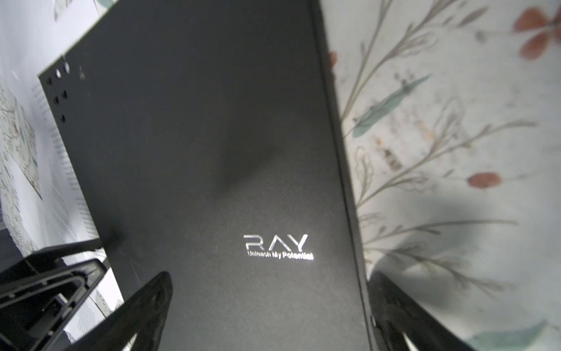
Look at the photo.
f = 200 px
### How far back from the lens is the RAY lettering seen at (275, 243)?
The RAY lettering seen at (275, 243) has a depth from the camera of 11.1 cm.

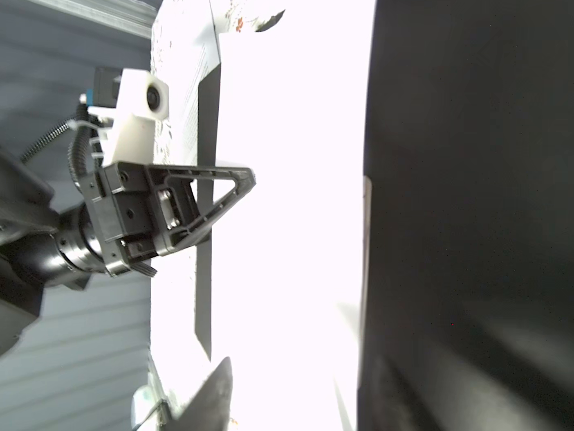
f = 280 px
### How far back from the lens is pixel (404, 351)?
Pixel (404, 351) has a depth from the camera of 11.8 cm.

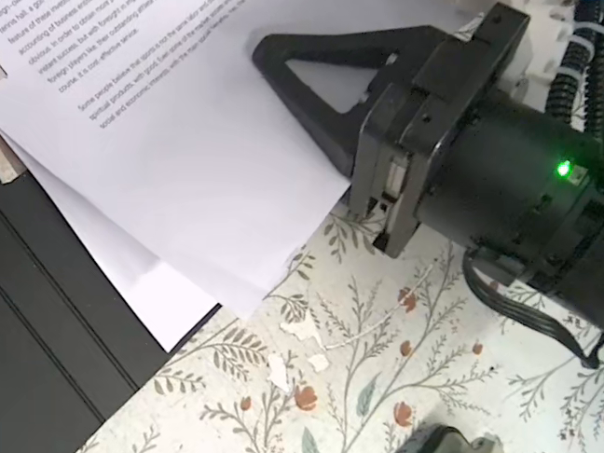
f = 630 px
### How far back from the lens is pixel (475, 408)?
Pixel (475, 408) has a depth from the camera of 36.6 cm.

